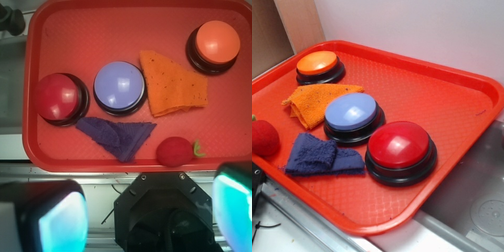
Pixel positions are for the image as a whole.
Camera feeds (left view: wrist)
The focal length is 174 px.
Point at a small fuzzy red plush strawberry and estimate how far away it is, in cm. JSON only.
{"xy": [175, 151], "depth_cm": 24.2}
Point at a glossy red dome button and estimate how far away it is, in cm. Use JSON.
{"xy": [57, 98], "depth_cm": 24.8}
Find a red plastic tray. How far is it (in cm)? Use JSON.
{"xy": [148, 21], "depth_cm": 28.9}
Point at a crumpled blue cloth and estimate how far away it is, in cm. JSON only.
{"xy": [120, 134], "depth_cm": 26.8}
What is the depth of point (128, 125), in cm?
26.9
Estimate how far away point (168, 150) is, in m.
0.24
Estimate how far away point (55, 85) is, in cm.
24.9
